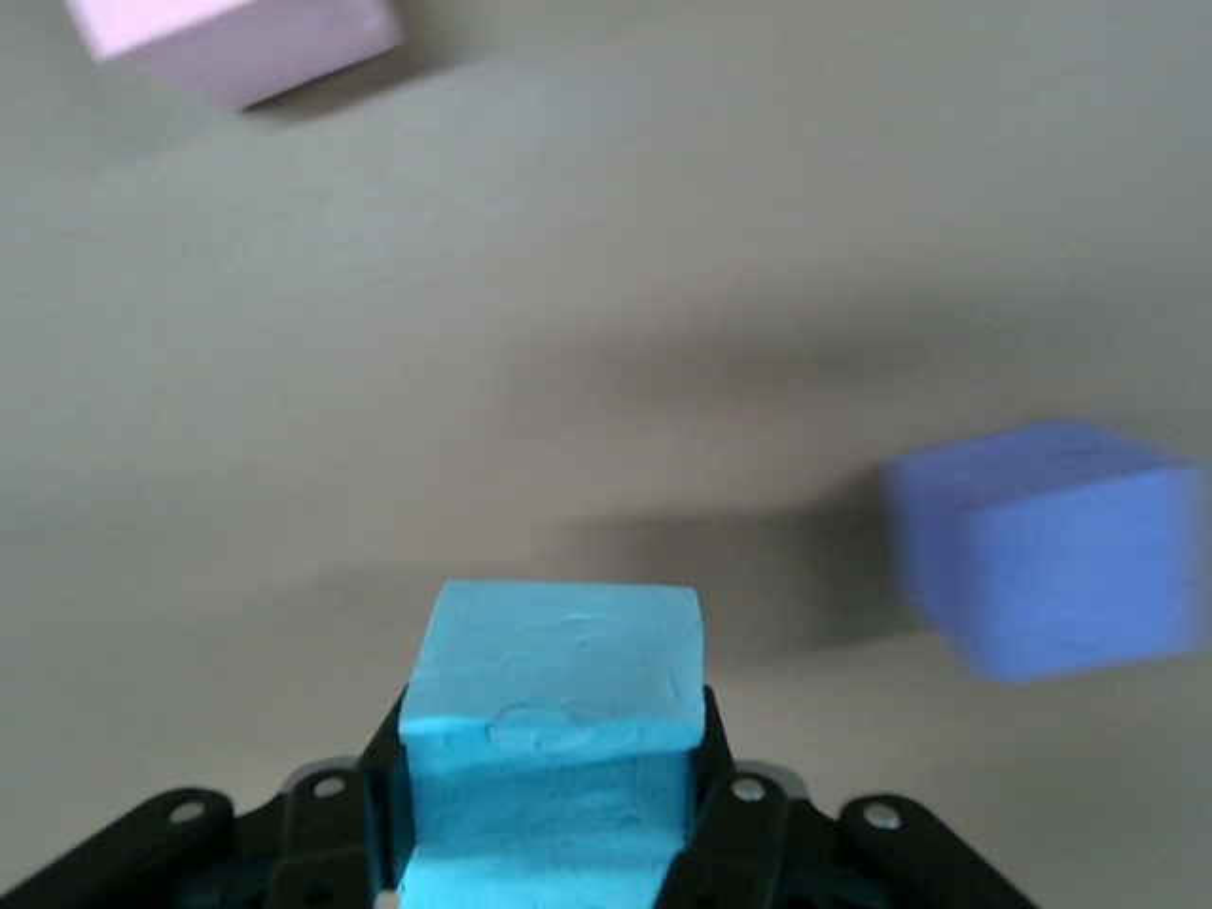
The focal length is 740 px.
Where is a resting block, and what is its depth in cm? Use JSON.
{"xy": [1046, 538], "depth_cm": 21.2}
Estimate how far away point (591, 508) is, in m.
0.28
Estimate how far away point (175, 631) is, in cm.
29.8
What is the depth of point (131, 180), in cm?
25.1
